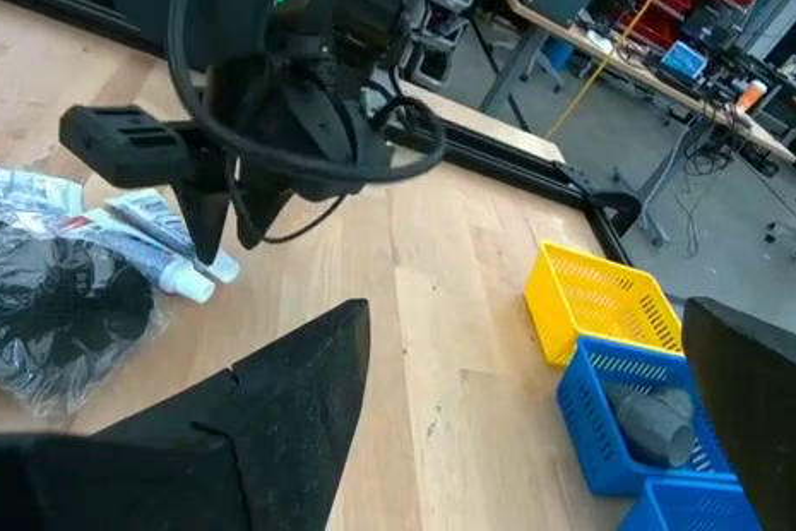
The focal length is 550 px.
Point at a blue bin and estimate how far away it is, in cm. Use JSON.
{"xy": [611, 362], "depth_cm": 46.5}
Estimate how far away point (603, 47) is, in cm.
227.3
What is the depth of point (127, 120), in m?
0.263
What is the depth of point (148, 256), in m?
0.341
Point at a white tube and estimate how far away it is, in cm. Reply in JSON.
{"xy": [95, 228], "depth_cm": 33.9}
